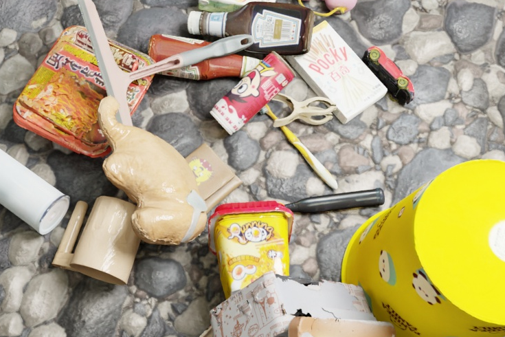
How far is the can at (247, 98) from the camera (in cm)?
95.4
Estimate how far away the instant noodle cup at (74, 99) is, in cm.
95.9
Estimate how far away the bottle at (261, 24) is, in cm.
99.0
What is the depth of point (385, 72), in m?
0.969
